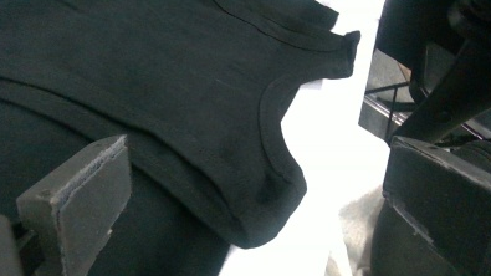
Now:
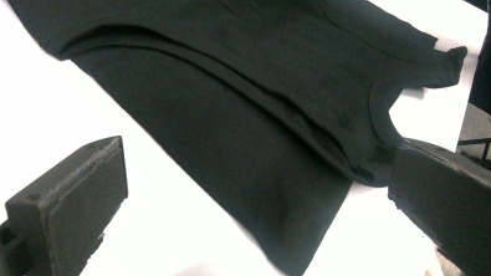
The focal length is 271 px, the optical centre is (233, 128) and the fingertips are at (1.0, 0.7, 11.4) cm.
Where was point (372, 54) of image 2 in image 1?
[266, 44]
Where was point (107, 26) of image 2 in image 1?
out of view
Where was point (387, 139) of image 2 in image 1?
[276, 164]
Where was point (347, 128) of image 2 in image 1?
[230, 159]
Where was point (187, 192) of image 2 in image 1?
out of view
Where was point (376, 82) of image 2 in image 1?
[269, 84]
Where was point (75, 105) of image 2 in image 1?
out of view
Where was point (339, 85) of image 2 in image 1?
[226, 96]
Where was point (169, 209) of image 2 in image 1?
out of view
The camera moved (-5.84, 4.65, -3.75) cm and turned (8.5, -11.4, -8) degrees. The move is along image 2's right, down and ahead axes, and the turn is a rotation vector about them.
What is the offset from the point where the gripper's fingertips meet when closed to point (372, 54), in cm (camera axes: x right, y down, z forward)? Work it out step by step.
Match in image 1: (266, 44)
Lens distortion: small
Without the rotation = (266, 44) rotated by (-8.5, 11.4, 8) degrees = (330, 93)
Disparity in x = 330 - 372 = -42 px
Pixels from centre = 330 - 233 = 97 px
Depth = (focal length * move right - pixels from centre * move ahead) / disparity = (271 * (-5.84) - 97 * (-3.75)) / (-42) = (-1582.64 - (-363.75)) / (-42) = -1218.89 / (-42) = 29.0 cm
Right of the camera = (x - centre x) * depth / focal length = (372 - 233) * 29.0 / 271 = 14.9 cm
Down from the camera = (y - centre y) * depth / focal length = (54 - 128) * 29.0 / 271 = -7.9 cm
Offset = (right, down, depth) - fingertips = (14.9, -7.9, 29.0) - (1.0, 0.7, 11.4) = (13.9, -8.6, 17.6) cm
If I closed now, would that point be between the fingertips? no
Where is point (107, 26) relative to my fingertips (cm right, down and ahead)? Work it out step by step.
Match in image 1: out of view, so can't triangulate
Estimated depth ≈ 21.2 cm
Right of the camera = (x - centre x) * depth / focal length = (107 - 233) * 21.2 / 271 = -9.9 cm
Down from the camera = (y - centre y) * depth / focal length = (26 - 128) * 21.2 / 271 = -8.0 cm
Offset = (right, down, depth) - fingertips = (-9.9, -8.0, 21.2) - (1.0, 0.7, 11.4) = (-10.9, -8.7, 9.8) cm
If I closed now, would that point be between the fingertips? no
